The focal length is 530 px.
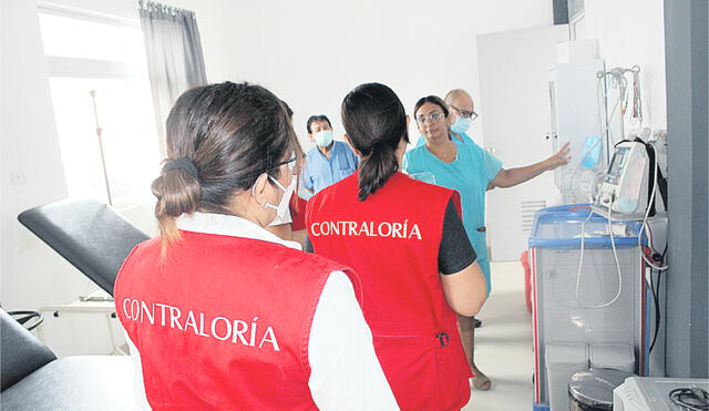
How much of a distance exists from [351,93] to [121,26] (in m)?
3.20

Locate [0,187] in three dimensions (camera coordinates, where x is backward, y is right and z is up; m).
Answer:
(-2.76, -1.85, 0.09)

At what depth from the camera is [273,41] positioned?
16.9 ft

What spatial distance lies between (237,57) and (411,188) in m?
4.41

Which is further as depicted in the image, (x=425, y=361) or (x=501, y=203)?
(x=501, y=203)

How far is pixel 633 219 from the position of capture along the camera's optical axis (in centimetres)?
180

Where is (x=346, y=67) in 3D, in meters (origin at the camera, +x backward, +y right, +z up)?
(-4.98, -0.08, 1.31)

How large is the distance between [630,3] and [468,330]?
1.74 metres

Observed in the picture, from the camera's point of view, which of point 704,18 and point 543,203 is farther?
point 543,203

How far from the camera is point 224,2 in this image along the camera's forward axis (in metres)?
5.19

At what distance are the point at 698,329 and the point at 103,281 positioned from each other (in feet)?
7.06

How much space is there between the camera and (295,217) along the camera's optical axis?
209cm

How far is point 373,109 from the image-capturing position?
138cm

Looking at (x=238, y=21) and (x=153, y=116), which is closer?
(x=153, y=116)

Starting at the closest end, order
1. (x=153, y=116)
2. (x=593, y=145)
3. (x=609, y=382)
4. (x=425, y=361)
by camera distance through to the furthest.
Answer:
(x=425, y=361) < (x=609, y=382) < (x=593, y=145) < (x=153, y=116)

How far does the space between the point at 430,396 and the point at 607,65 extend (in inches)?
94.7

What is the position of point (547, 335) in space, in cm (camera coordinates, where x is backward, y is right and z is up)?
(-202, 74, -50)

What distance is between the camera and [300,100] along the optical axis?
5145 millimetres

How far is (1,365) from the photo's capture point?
1713 millimetres

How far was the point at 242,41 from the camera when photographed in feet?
17.1

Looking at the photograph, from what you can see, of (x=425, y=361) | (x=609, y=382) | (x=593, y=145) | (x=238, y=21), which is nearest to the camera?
(x=425, y=361)

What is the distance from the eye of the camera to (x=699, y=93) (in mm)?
1494

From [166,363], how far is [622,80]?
2357 mm
